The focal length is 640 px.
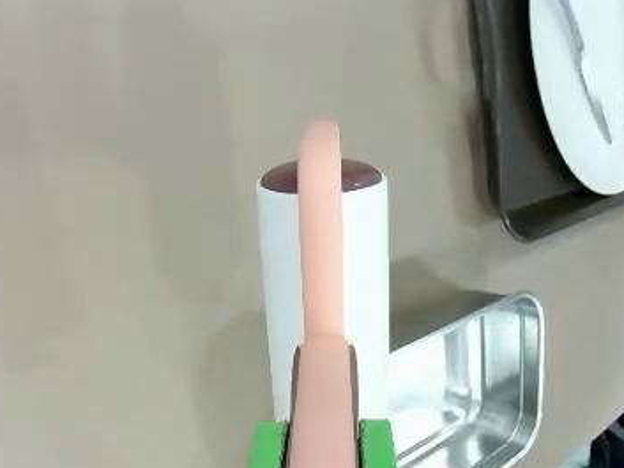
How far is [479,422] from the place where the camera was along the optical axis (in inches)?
17.94

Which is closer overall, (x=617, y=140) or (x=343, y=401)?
(x=343, y=401)

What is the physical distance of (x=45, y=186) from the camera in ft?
0.882

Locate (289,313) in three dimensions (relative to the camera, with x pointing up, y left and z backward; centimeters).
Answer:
(-2.5, 0.7, -20.5)

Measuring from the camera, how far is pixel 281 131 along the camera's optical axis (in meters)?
0.341

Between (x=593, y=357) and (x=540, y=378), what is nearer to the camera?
(x=540, y=378)

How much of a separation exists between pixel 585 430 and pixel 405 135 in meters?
0.400

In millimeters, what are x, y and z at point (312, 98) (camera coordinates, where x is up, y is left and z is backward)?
(75, 0, -350)

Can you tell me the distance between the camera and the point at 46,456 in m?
0.277

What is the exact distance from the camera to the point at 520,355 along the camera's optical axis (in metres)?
0.430

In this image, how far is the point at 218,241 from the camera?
325 millimetres

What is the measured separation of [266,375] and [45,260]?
140 millimetres

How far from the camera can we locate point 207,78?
0.311 metres

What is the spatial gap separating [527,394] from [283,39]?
0.295 metres

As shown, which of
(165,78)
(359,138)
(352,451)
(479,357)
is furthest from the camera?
(479,357)

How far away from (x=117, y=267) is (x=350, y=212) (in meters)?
0.143

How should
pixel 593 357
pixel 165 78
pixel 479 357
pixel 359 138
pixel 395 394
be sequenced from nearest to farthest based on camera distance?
pixel 165 78 < pixel 359 138 < pixel 395 394 < pixel 479 357 < pixel 593 357

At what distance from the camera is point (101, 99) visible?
0.281 meters

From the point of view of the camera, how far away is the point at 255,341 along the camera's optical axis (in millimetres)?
345

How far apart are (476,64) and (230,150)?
8.00 inches

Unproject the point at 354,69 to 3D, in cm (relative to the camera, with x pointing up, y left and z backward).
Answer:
(9.6, -2.4, -36.5)

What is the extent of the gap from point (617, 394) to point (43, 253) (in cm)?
60.5

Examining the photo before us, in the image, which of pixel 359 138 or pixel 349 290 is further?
pixel 359 138
